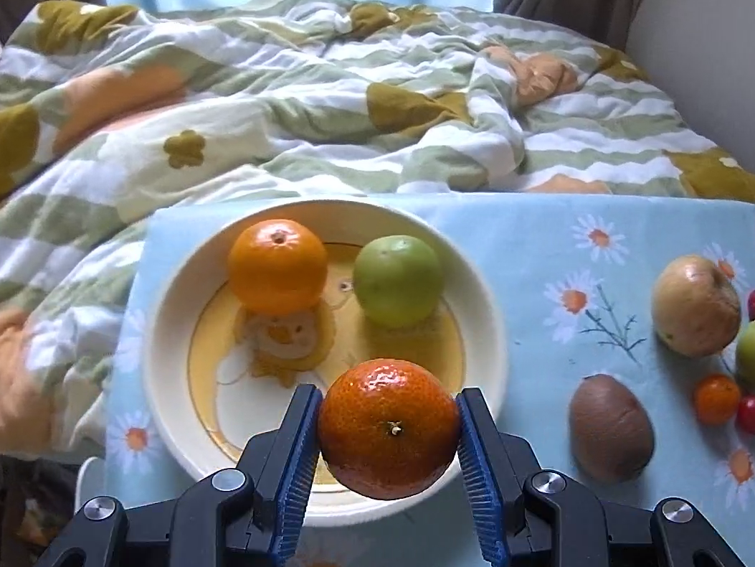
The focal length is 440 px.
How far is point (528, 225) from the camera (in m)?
0.332
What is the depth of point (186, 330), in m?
0.242
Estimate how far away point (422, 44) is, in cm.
88.3
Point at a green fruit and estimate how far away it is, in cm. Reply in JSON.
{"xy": [399, 279], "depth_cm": 23.3}
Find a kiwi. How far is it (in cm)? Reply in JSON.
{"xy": [610, 439], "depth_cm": 20.2}
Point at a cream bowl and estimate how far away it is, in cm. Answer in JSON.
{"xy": [164, 342], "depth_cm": 22.2}
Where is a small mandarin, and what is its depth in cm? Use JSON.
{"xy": [718, 400], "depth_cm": 22.3}
